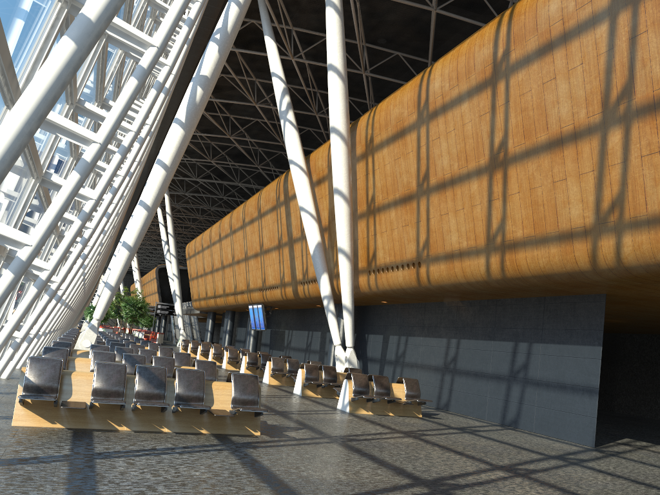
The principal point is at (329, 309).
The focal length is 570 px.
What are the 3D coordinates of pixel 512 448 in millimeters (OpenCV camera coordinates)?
(3148, 2407, 9790)

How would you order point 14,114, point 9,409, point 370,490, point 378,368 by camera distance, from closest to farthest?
point 14,114 → point 370,490 → point 9,409 → point 378,368

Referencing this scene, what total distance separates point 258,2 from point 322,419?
16388 mm

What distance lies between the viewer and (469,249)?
40.4 ft

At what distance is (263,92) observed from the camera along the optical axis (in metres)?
36.1

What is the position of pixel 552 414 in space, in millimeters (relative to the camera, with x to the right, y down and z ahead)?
(4742, 2240, 12134)

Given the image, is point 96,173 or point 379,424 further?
point 96,173

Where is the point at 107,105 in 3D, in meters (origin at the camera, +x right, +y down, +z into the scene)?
(-4.08, -3.74, 10.43)

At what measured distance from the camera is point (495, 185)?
11296 millimetres

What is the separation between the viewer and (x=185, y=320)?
58709mm

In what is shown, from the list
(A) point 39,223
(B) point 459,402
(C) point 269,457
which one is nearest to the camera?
(A) point 39,223

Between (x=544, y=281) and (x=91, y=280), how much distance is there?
23074 mm

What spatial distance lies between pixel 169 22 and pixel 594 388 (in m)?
9.87

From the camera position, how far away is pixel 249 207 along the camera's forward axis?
27.0 metres

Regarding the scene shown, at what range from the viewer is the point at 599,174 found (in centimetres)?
907

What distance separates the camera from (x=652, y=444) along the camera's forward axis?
12807mm

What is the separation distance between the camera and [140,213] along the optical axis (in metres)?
14.6

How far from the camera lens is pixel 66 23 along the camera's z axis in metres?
5.65

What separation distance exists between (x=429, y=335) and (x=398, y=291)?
2.05 metres

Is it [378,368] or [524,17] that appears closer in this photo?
[524,17]

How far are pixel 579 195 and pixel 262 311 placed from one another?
19.6m

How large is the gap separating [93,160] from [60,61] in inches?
108

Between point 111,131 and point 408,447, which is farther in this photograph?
point 408,447
